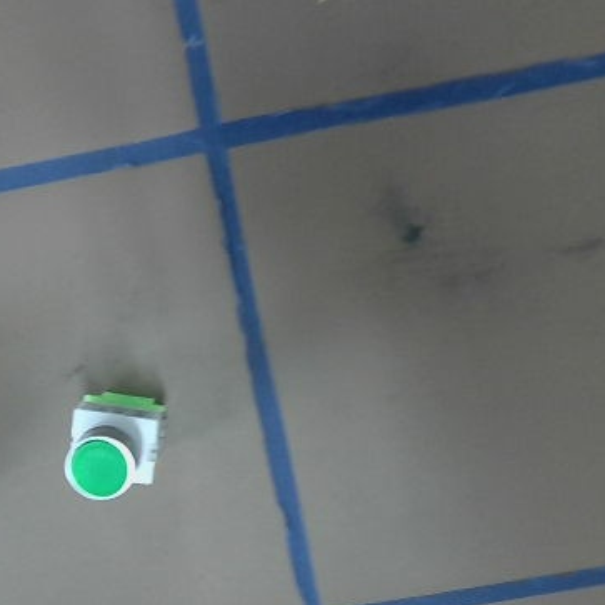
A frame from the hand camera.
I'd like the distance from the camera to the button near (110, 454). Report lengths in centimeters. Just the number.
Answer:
30.5
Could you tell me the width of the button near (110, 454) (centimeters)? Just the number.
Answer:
2.7
